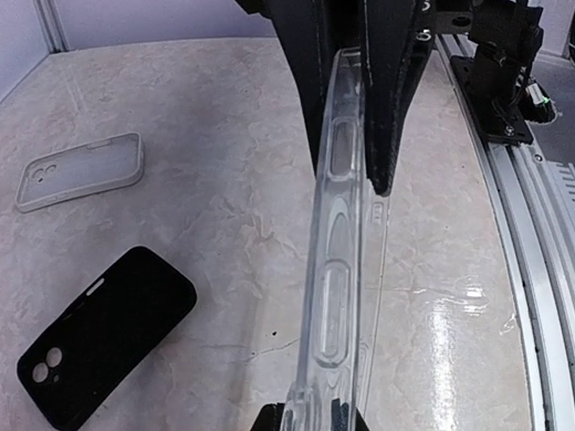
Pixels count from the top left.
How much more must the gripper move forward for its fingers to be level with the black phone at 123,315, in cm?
15.0
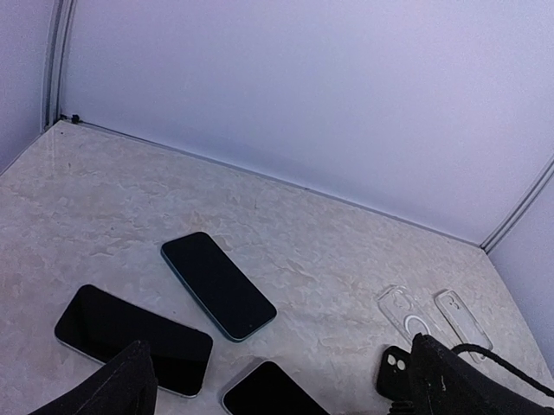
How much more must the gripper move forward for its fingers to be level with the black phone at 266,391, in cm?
9.0
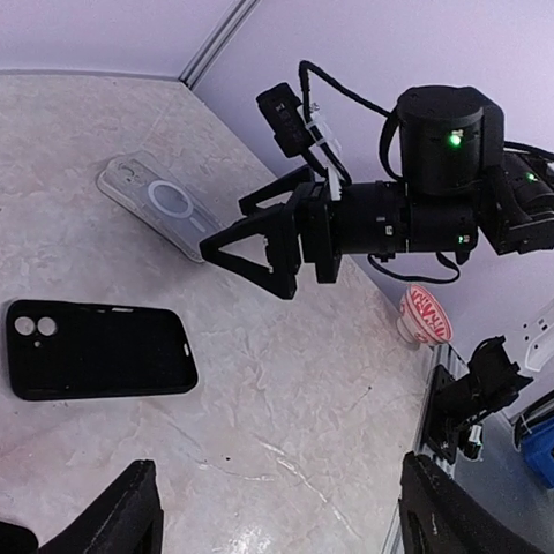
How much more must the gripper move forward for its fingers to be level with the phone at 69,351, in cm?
15.7
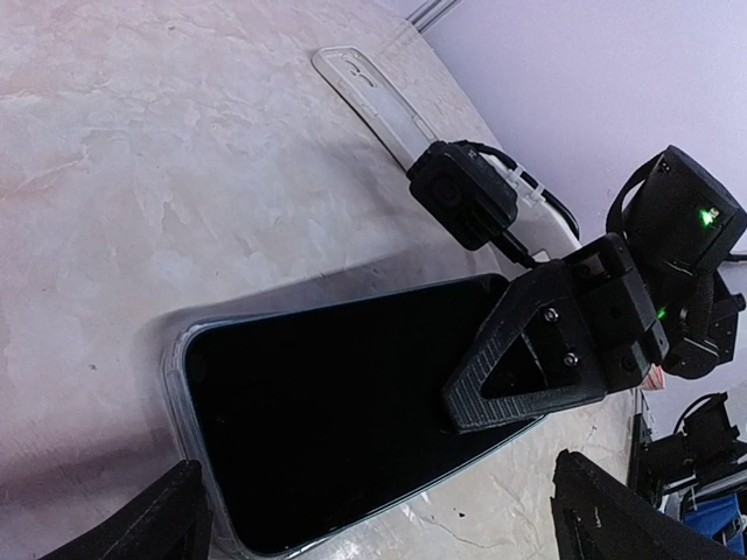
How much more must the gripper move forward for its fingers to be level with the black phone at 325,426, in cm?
2.5
